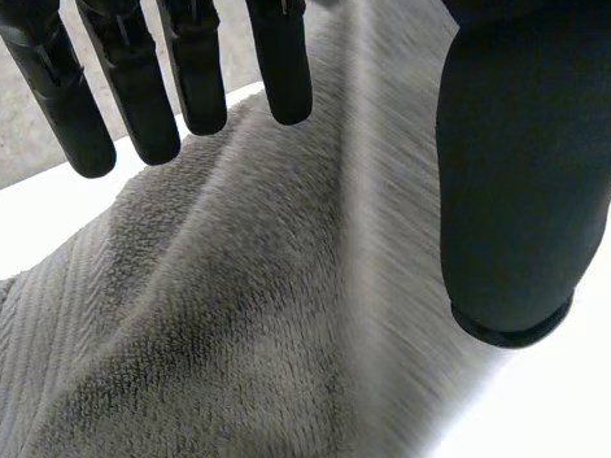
Looking from the camera, how much further away is the spot at column 234, row 36 than the spot at column 61, row 180 (centimeters)? Number only. Answer: 31.9
how far away is the spot at column 8, row 186 from the camera in this shot
Give it in centimeters. Number only. Answer: 70.0
The spot at column 240, row 3 closer than the spot at column 33, row 175? Answer: no
Using depth, how far is the spot at column 234, row 36 from the spot at column 8, row 186 (centimeters)? Number only. Answer: 53.0
How far does the camera sit from the spot at column 5, row 104 (centimeters)? Number only. Answer: 69.2
How far is the spot at column 34, row 126 from me, looking through this camera (centimeters)? Number only. Answer: 72.5
Give the 3D distance separating the spot at column 61, row 180 and the spot at column 34, row 126. Give it in centimeters. Number only. Answer: 10.4
